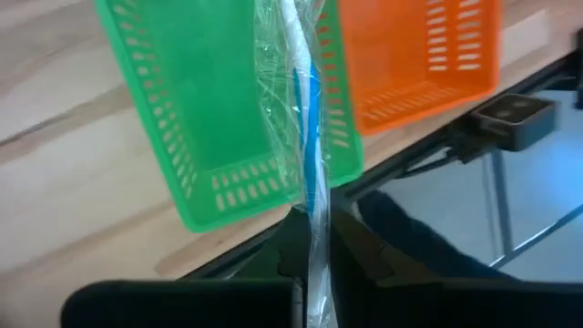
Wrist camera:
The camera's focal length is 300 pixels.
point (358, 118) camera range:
17.7 cm
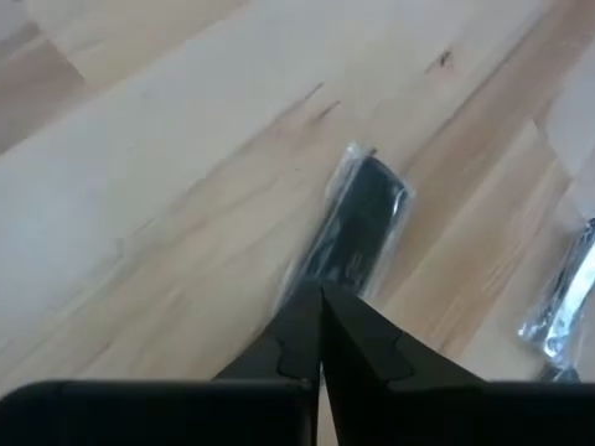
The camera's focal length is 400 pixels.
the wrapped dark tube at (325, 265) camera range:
16.0 cm
